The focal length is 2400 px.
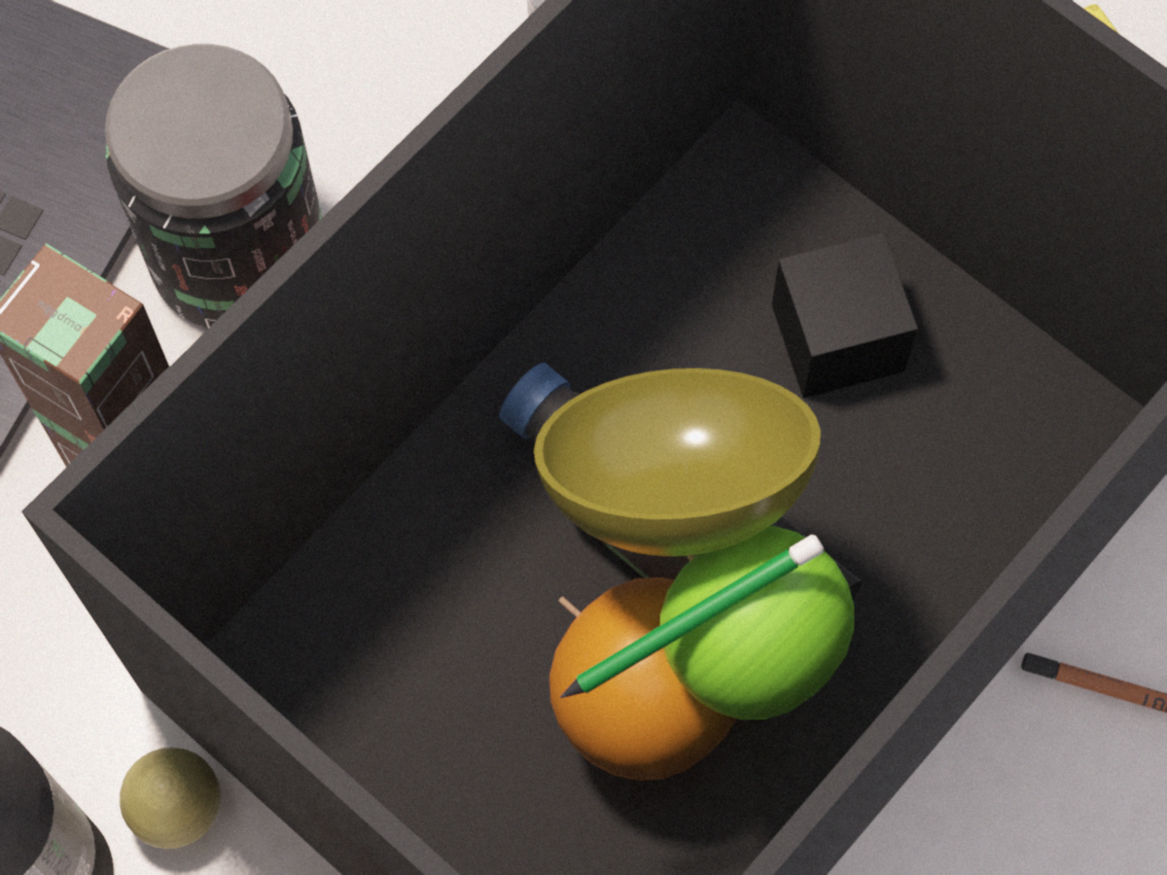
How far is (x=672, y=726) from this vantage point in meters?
0.897

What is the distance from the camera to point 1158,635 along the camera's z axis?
0.992m

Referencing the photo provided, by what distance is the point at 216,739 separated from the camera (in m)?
0.901

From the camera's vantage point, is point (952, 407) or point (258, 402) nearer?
point (258, 402)

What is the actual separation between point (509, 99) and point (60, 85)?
29.9 centimetres

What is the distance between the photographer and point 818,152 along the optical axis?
3.492 feet

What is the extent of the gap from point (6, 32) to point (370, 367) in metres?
0.284

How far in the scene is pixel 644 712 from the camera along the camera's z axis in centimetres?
89.5

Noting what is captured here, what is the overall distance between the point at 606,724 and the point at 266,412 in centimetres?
17.3

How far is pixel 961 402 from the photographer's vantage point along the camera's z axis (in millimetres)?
1028

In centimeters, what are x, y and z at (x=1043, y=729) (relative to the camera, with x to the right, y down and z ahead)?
(18.8, 11.9, 97.8)

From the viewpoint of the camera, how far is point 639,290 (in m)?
1.048

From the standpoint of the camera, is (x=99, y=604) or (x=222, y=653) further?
(x=222, y=653)

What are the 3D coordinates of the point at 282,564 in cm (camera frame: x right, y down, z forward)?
(-12.6, 5.3, 100.1)

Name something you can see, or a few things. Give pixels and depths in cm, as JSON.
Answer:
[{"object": "pen", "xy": [695, 616], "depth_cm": 83.6}, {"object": "bowl", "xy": [678, 459], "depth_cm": 90.2}]

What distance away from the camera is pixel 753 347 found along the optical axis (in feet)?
3.404

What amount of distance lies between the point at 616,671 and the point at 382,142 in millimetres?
336
